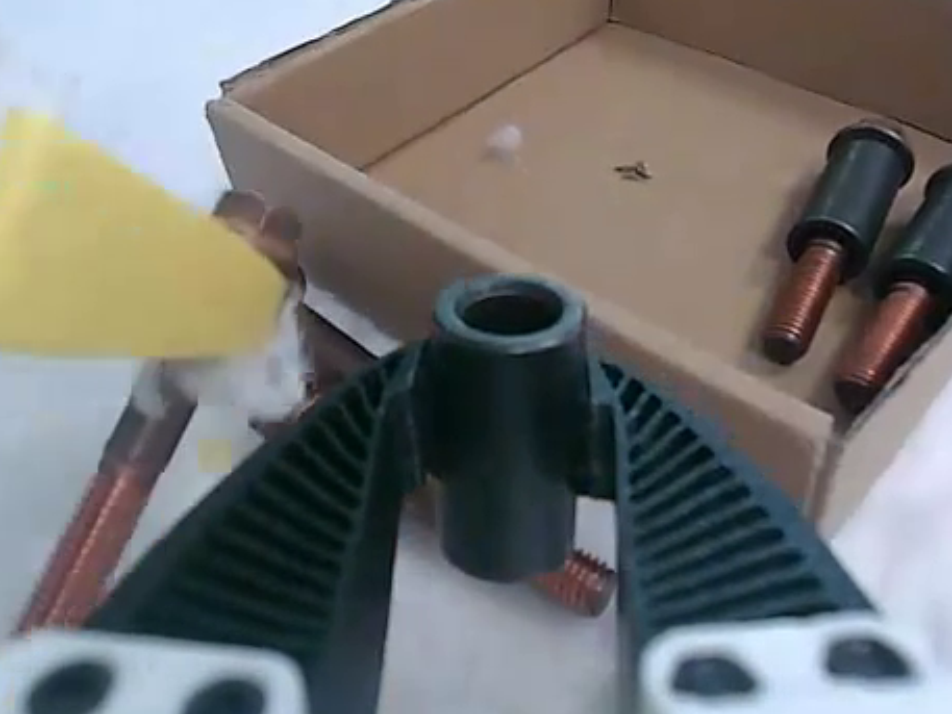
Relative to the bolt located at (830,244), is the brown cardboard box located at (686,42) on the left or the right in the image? left
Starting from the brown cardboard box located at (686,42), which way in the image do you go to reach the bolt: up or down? down
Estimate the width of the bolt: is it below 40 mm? Yes.
